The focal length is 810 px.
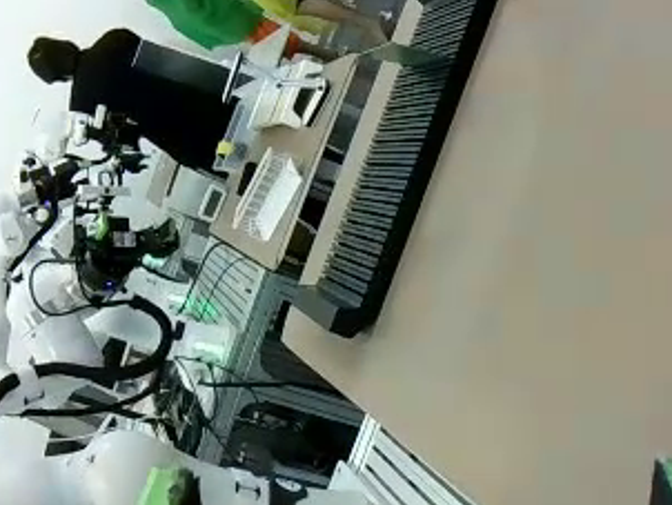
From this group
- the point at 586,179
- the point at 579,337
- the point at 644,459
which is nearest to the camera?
the point at 644,459

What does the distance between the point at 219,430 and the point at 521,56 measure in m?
1.54

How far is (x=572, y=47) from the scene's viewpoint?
0.70 metres

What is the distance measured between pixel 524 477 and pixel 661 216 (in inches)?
8.34

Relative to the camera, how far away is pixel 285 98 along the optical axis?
241.6 centimetres

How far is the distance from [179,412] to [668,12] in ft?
6.55

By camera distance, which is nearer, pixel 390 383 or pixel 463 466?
pixel 463 466

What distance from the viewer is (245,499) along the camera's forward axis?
997mm

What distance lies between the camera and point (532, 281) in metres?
0.64

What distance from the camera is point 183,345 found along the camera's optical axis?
6.990 ft

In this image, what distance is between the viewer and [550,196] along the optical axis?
2.151 ft

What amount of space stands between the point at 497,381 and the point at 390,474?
18.51 inches

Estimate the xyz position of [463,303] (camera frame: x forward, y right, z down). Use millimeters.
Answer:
(731, 118, 47)

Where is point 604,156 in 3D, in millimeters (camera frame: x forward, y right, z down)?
(600, 209, -75)

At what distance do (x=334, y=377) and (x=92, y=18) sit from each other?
4.43 m

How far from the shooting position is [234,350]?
2.11 meters

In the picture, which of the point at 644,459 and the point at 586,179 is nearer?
the point at 644,459

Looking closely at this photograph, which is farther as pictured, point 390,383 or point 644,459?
point 390,383

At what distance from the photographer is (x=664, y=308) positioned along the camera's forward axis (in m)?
0.48

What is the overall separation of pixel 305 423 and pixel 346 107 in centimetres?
108.0

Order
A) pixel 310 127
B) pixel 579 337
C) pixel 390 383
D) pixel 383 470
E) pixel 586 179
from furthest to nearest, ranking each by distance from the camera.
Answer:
1. pixel 310 127
2. pixel 383 470
3. pixel 390 383
4. pixel 586 179
5. pixel 579 337

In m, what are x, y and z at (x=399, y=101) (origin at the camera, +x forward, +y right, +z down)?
(1.017, 0.080, -0.195)

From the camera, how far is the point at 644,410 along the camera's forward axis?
1.528 feet
